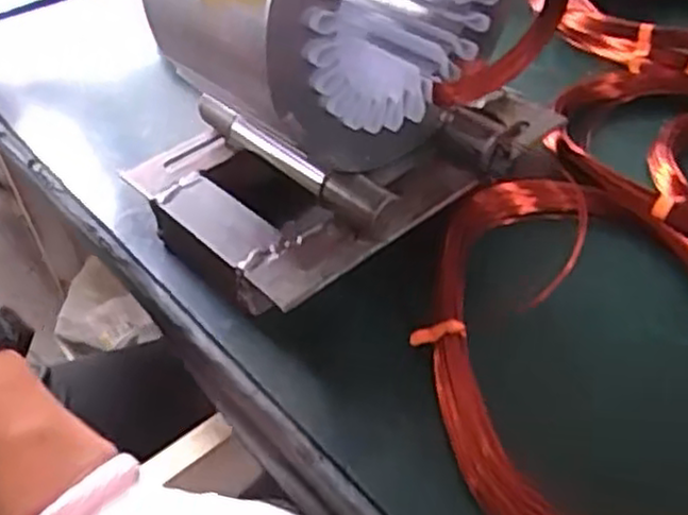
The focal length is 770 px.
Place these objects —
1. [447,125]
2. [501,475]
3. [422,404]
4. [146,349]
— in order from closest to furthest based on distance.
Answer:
[501,475], [422,404], [447,125], [146,349]

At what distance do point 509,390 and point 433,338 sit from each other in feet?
0.137

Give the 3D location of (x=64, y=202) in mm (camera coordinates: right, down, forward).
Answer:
(-163, -32, 442)

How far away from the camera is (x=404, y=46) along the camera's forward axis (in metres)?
0.355

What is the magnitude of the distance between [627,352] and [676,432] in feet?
0.121

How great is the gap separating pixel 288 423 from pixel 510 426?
9.4 centimetres

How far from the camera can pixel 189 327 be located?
0.364 meters

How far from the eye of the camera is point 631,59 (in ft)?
1.647

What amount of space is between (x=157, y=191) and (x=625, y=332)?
9.05 inches

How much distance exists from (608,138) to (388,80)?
0.192 m

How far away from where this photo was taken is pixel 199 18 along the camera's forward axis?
312 mm

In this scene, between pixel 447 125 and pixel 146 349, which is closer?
pixel 447 125

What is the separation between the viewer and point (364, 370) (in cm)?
33.8

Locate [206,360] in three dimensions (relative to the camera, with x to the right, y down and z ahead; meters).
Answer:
(-0.063, 0.047, 0.357)

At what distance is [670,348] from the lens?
1.095 ft

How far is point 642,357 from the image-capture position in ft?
1.098

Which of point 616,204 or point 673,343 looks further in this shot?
point 616,204

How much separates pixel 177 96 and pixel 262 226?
209 mm

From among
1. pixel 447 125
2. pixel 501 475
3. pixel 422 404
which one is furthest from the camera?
pixel 447 125

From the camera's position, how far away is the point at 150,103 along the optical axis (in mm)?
513

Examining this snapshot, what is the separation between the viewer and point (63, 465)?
1.003ft

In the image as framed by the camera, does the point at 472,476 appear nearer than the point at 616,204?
Yes

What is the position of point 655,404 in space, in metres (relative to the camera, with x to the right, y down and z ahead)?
(0.127, 0.059, 0.325)
